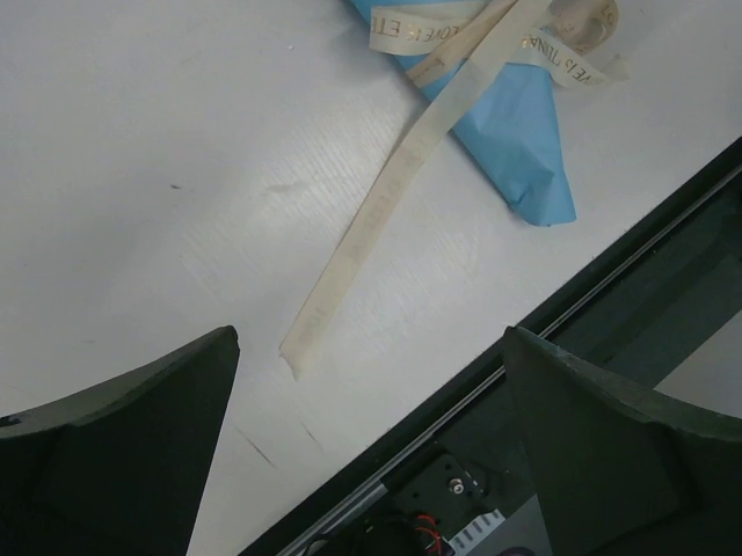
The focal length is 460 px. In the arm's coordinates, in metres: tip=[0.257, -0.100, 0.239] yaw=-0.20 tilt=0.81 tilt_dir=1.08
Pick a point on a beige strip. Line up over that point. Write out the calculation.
Beige strip: pixel (490, 57)
Going straight down, the gripper lands at: (293, 275)
Error right in the picture ≈ 0.139 m
Error up in the picture ≈ 0.161 m
Picture right, in the arm's axes = (cos(yaw), sin(yaw)) = (cos(-0.20), sin(-0.20)) = (0.980, -0.199)
Picture up, in the arm's axes = (-sin(yaw), cos(yaw)) = (0.199, 0.980)
Move = error right × picture right + error up × picture up = 0.139 × (0.980, -0.199) + 0.161 × (0.199, 0.980) = (0.168, 0.130) m
Target = tip + move = (0.257, -0.100) + (0.168, 0.130) = (0.425, 0.030) m
Length of the move = √(0.168² + 0.130²) = 0.212 m
Lined up to begin with (within 0.02 m)? 0.212 ≥ 0.02, so no
